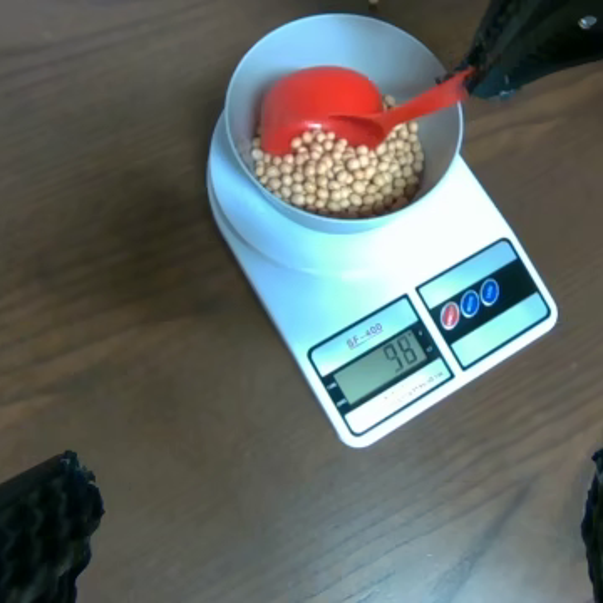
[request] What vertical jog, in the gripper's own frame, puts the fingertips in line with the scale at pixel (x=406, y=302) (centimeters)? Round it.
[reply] It's 7 centimetres down.
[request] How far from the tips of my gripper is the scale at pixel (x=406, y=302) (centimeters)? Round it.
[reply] 22 centimetres, roughly.
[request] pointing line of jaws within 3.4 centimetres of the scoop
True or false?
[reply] False.
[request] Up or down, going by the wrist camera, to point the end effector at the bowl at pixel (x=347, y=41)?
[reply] Nudge it up.
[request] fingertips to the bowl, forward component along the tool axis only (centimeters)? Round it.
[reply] Still 26 centimetres.
